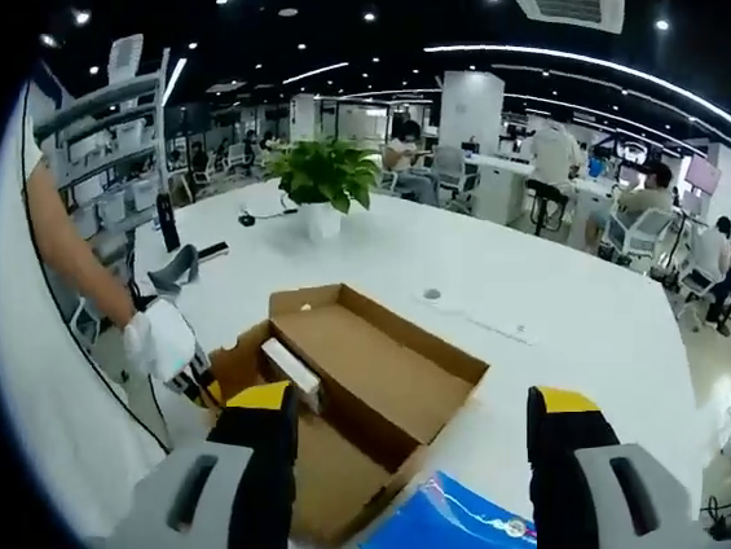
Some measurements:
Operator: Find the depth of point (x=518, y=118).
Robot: Maybe 166.3 inches.
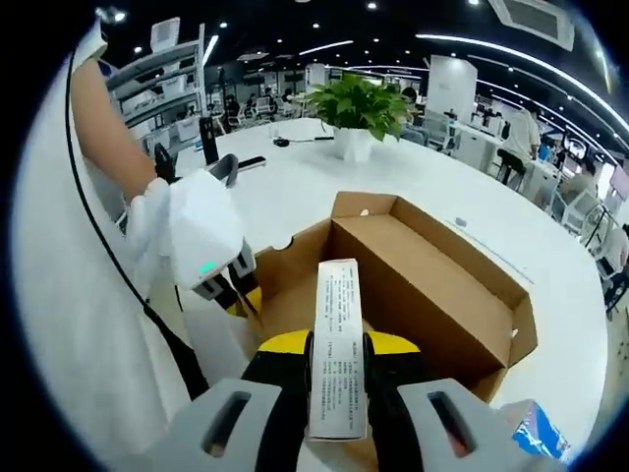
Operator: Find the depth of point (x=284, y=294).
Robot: Maybe 11.7 inches.
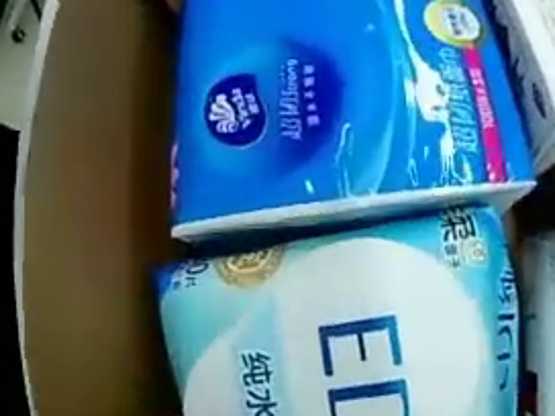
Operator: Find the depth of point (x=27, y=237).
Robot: Maybe 3.2 inches.
